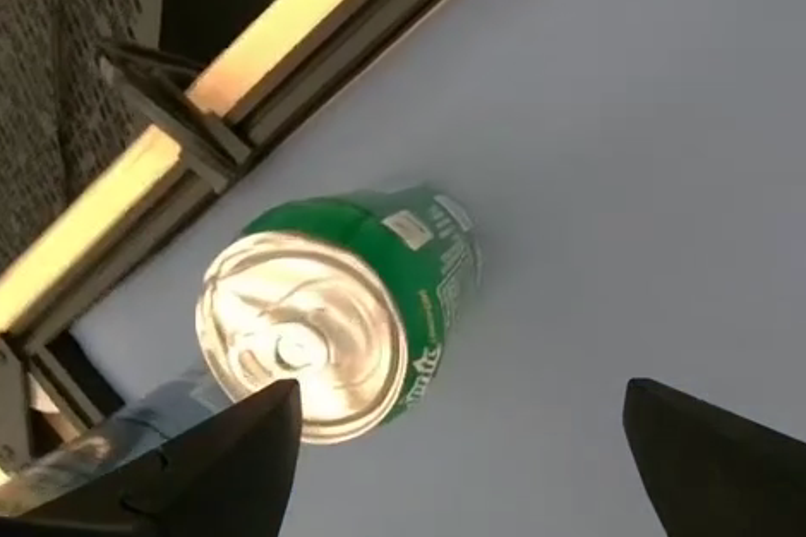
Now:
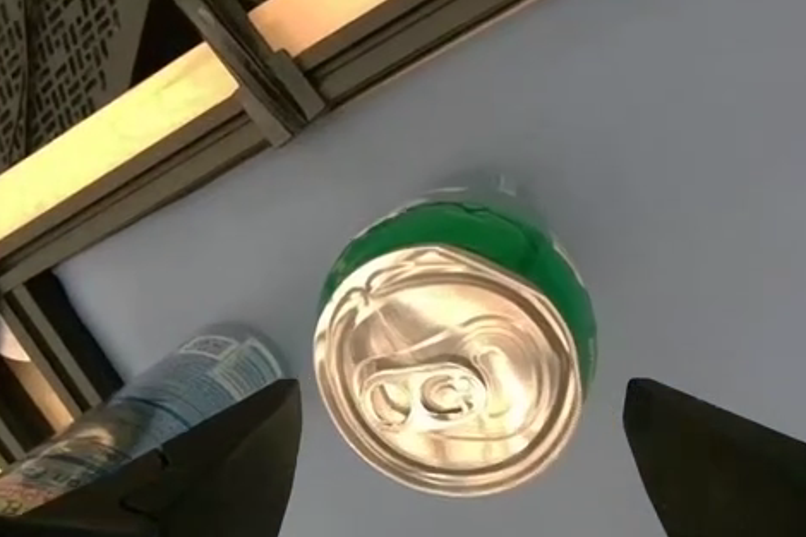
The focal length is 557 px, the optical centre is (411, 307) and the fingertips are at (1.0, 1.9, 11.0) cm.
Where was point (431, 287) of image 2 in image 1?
[268, 264]
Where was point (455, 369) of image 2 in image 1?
[297, 328]
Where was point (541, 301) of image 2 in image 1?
[356, 262]
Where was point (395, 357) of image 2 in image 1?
[251, 325]
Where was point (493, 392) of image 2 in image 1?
[333, 344]
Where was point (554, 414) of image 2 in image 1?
[393, 359]
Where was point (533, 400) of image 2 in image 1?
[371, 349]
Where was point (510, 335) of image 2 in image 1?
[336, 294]
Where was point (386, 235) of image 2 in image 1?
[245, 232]
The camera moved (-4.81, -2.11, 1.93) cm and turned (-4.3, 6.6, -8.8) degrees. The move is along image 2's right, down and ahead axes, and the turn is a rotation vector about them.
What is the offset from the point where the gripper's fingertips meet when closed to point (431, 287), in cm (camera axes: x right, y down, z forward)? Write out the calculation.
In image 1: (268, 264)
Lens distortion: small
Corrected for the turn = (268, 264) rotated by (4.3, -6.6, 8.8) degrees = (208, 192)
Shift in x = 208 - 431 = -223 px
Pixels from centre = 208 - 411 = -203 px
Depth = (focal length × move right - pixels from centre × move ahead) / shift = (557 × (-4.81) - (-203) × 1.93) / (-223) = (-2679.17 - (-391.79)) / (-223) = -2287.38 / (-223) = 10.3 cm
Right of the camera = (x - centre x) × depth / focal length = (431 - 411) × 10.3 / 557 = 0.4 cm
Down from the camera = (y - centre y) × depth / focal length = (287 - 307) × 10.3 / 557 = -0.4 cm
Offset = (right, down, depth) - fingertips = (0.4, -0.4, 10.3) - (1.0, 1.9, 11.0) = (-0.6, -2.3, -0.7) cm
Would the fingertips close on that exact spot? no
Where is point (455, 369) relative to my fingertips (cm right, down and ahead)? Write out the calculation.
In image 1: (297, 328)
Lens distortion: small
Corrected for the turn = (297, 328) rotated by (4.3, -6.6, 8.8) degrees = (230, 263)
Shift in x = 230 - 455 = -225 px
Pixels from centre = 230 - 411 = -181 px
Depth = (focal length × move right - pixels from centre × move ahead) / shift = (557 × (-4.81) - (-181) × 1.93) / (-225) = (-2679.17 - (-349.33)) / (-225) = -2329.84 / (-225) = 10.4 cm
Right of the camera = (x - centre x) × depth / focal length = (455 - 411) × 10.4 / 557 = 0.8 cm
Down from the camera = (y - centre y) × depth / focal length = (369 - 307) × 10.4 / 557 = 1.2 cm
Offset = (right, down, depth) - fingertips = (0.8, 1.2, 10.4) - (1.0, 1.9, 11.0) = (-0.2, -0.7, -0.6) cm
Would the fingertips close on that exact spot? yes
